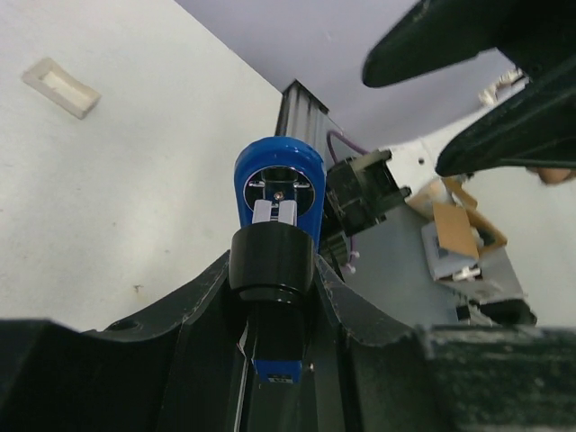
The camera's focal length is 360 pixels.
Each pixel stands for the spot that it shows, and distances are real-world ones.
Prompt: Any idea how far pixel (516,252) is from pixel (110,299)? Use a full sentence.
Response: The real-world distance between pixel (516,252) and pixel (110,299) is approximately 2318 mm.

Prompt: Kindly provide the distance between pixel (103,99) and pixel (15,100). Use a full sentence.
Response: Between pixel (103,99) and pixel (15,100), the distance is 78 mm.

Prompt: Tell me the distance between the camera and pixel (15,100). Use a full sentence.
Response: The estimated depth of pixel (15,100) from the camera is 296 mm.

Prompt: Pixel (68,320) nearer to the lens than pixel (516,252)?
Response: yes

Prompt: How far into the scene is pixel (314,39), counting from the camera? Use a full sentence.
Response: The camera is separated from pixel (314,39) by 581 mm.

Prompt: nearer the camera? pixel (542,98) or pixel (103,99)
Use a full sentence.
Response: Between pixel (542,98) and pixel (103,99), the lens is nearest to pixel (542,98).

